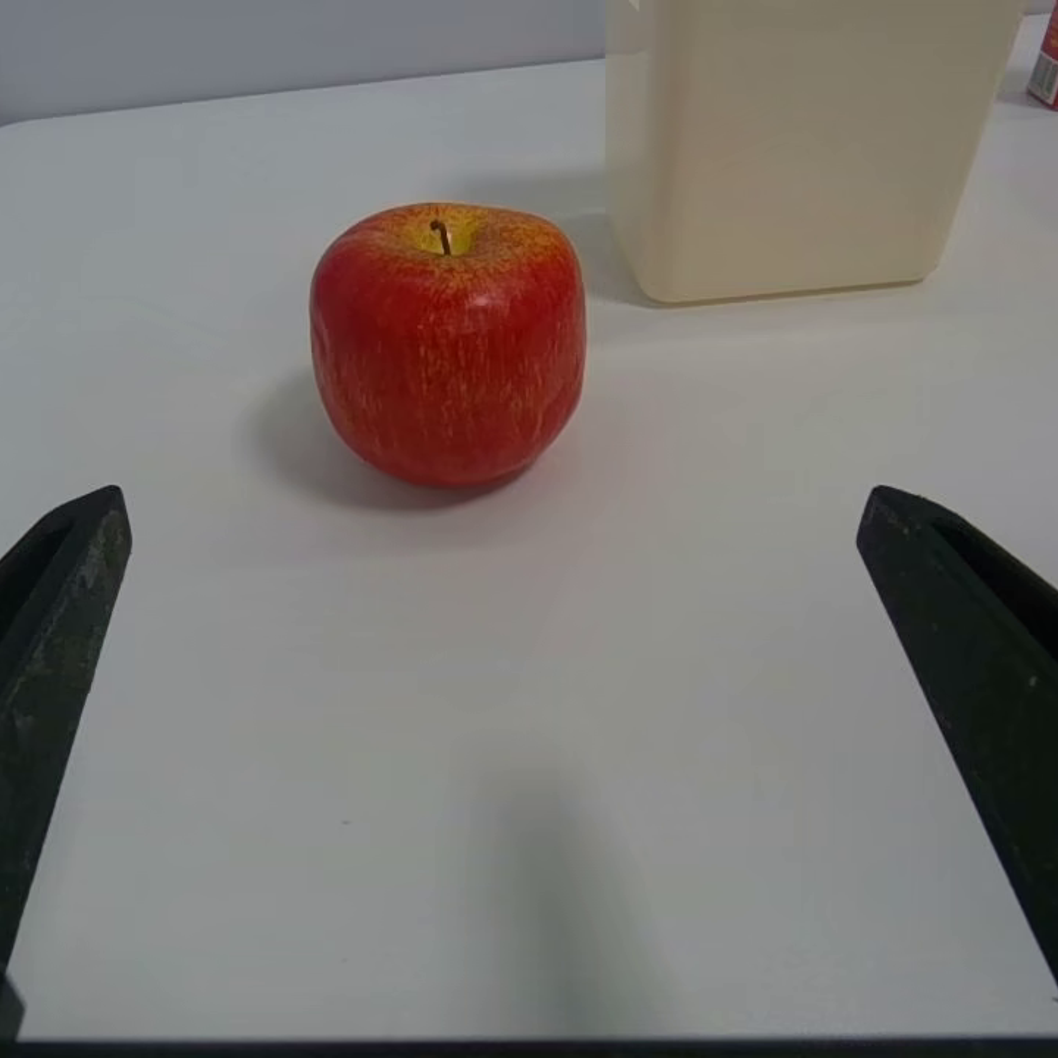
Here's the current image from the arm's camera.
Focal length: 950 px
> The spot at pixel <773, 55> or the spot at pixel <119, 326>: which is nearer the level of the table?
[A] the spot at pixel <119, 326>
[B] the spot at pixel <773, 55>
[A] the spot at pixel <119, 326>
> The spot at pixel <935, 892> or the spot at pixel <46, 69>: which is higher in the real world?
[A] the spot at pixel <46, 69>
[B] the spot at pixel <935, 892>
[A] the spot at pixel <46, 69>
